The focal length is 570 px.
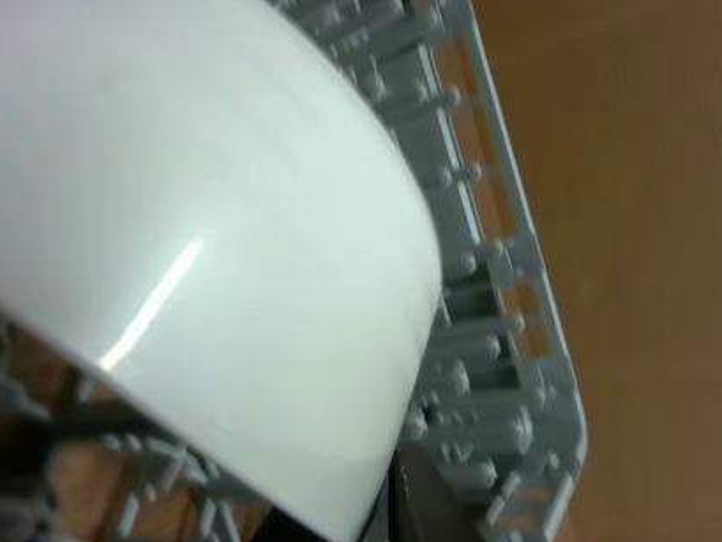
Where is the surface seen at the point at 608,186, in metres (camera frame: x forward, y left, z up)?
(0.583, -0.254, 0.087)

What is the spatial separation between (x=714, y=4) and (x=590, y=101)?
0.131m

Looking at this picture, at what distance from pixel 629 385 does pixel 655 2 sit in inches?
15.13

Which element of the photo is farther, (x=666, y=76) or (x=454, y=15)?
(x=666, y=76)

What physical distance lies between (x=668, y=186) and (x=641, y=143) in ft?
0.161

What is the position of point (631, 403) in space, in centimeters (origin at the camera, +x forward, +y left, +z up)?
(60.7, -28.8, -14.1)

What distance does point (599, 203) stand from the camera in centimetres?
59.0

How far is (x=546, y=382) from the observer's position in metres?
0.433

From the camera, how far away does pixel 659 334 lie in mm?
581

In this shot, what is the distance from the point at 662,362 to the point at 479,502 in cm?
32.0

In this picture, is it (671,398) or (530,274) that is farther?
(671,398)

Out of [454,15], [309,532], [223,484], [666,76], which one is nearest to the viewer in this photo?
[309,532]

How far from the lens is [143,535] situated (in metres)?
0.219

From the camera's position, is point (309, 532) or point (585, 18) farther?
point (585, 18)

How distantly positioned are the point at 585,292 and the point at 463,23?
0.334 meters

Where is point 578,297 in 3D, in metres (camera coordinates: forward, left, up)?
(0.618, -0.235, -0.029)

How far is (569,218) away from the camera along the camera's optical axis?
60.8 cm

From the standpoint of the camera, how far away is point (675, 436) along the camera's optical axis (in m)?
0.590

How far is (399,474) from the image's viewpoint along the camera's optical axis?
0.261ft

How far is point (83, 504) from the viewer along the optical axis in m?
0.208

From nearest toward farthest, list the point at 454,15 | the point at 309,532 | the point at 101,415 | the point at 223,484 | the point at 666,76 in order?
the point at 309,532, the point at 101,415, the point at 223,484, the point at 454,15, the point at 666,76

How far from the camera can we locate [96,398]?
8.15 inches

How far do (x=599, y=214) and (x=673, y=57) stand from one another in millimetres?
163
